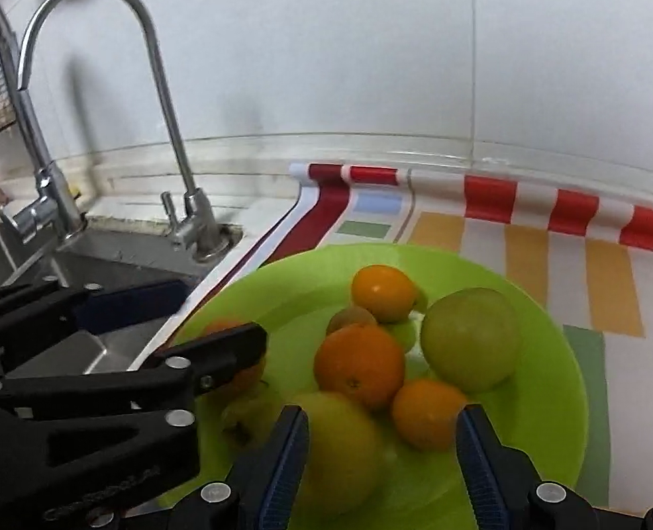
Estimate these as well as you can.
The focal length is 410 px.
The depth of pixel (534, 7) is 0.222 m.
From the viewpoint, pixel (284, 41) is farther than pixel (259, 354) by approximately 0.161 m.
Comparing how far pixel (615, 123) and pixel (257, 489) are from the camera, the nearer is pixel (257, 489).
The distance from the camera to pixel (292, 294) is 0.253 m.
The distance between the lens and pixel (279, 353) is 0.225 m.
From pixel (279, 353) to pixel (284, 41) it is 0.264 m.
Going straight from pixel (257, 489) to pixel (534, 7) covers 0.318 m.
